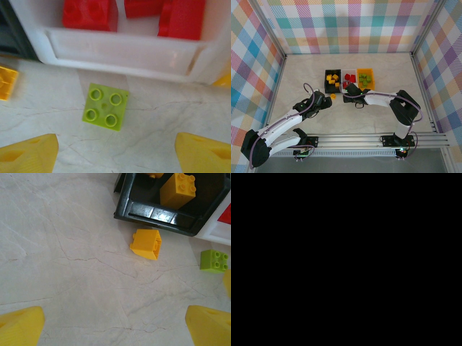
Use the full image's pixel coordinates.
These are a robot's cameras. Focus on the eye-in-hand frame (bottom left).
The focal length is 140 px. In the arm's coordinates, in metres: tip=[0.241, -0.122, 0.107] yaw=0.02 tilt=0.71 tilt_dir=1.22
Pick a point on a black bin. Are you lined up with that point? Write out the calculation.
Black bin: pixel (158, 212)
Spot straight below the gripper: (93, 302)
Gap right in the picture ≈ 0.073 m
Gap up in the picture ≈ 0.109 m
Picture right, in the arm's axes = (cos(yaw), sin(yaw)) = (cos(0.02), sin(0.02)) = (1.000, 0.020)
Picture up, in the arm's axes = (-sin(yaw), cos(yaw)) = (-0.020, 1.000)
Move = gap right · picture right + gap up · picture up = 0.073 · (1.000, 0.020) + 0.109 · (-0.020, 1.000) = (0.071, 0.110) m
Target = tip + move = (0.241, -0.122) + (0.071, 0.110) = (0.312, -0.012) m
Length of the move = √(0.071² + 0.110²) = 0.131 m
Lined up (within 0.02 m)? 0.131 ≥ 0.02, so no
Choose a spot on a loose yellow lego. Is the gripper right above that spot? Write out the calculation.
Loose yellow lego: pixel (146, 243)
Spot straight below the gripper: (93, 302)
Gap right in the picture ≈ 0.062 m
Gap up in the picture ≈ 0.072 m
Picture right, in the arm's axes = (cos(yaw), sin(yaw)) = (cos(0.02), sin(0.02)) = (1.000, 0.020)
Picture up, in the arm's axes = (-sin(yaw), cos(yaw)) = (-0.020, 1.000)
Move = gap right · picture right + gap up · picture up = 0.062 · (1.000, 0.020) + 0.072 · (-0.020, 1.000) = (0.061, 0.073) m
Target = tip + move = (0.241, -0.122) + (0.061, 0.073) = (0.302, -0.049) m
Length of the move = √(0.061² + 0.073²) = 0.095 m
Lined up (within 0.02 m)? 0.095 ≥ 0.02, so no
